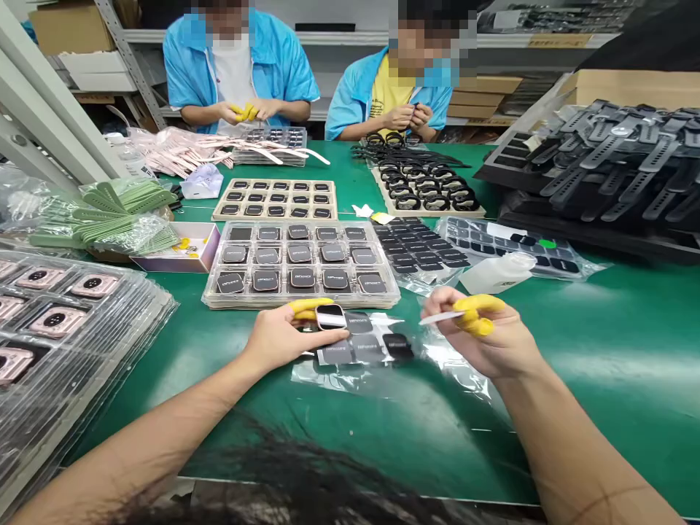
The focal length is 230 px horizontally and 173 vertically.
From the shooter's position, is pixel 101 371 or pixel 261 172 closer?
pixel 101 371

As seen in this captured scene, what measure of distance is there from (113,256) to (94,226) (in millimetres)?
123

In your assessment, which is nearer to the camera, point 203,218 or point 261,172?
point 203,218

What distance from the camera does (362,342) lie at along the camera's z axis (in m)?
0.317

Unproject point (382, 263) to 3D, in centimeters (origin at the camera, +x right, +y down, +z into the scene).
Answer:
(5.0, 0.3, 42.2)

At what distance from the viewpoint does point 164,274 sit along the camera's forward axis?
349 mm

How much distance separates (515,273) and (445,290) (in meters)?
0.181

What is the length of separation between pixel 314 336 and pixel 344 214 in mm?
418

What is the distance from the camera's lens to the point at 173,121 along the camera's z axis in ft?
4.924

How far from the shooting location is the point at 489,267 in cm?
44.6

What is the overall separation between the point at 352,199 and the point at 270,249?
34.3cm

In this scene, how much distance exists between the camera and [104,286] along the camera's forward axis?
8.22 inches

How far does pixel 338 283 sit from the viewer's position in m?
0.378

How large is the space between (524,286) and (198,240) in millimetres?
662

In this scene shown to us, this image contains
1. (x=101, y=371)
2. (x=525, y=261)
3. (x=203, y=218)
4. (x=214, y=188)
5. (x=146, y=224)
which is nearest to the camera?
(x=101, y=371)

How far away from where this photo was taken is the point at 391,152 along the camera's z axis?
85.6cm

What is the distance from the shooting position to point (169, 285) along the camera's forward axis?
0.345 meters

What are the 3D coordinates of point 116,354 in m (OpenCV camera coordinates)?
(-0.280, 0.148, 0.217)

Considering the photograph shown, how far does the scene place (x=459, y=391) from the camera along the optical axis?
35.2 centimetres

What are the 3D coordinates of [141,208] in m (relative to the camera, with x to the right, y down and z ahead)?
(-0.385, -0.136, 0.355)

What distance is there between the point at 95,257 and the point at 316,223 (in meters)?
0.455

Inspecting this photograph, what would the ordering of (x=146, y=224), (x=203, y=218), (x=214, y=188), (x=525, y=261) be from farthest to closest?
1. (x=214, y=188)
2. (x=203, y=218)
3. (x=525, y=261)
4. (x=146, y=224)

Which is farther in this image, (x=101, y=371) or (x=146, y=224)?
(x=146, y=224)
